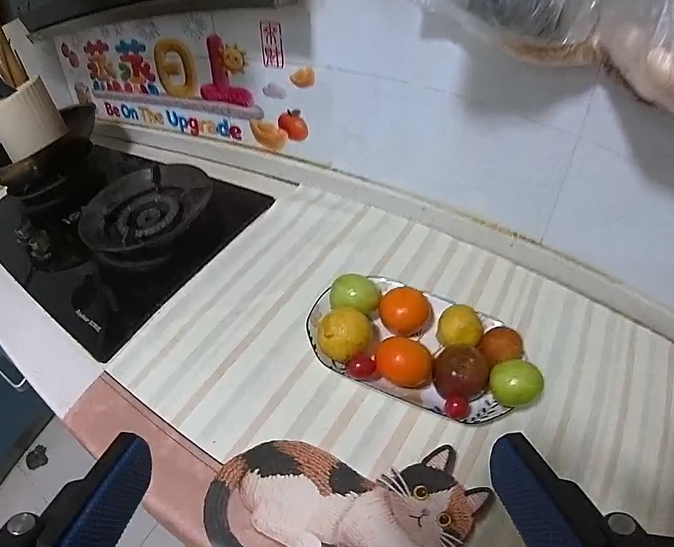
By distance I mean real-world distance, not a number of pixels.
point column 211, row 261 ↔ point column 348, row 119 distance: 31 cm
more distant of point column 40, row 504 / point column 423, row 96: point column 40, row 504
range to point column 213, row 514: 36 cm
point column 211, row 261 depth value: 62 cm
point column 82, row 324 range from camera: 53 cm
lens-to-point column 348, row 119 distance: 63 cm
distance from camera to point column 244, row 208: 71 cm
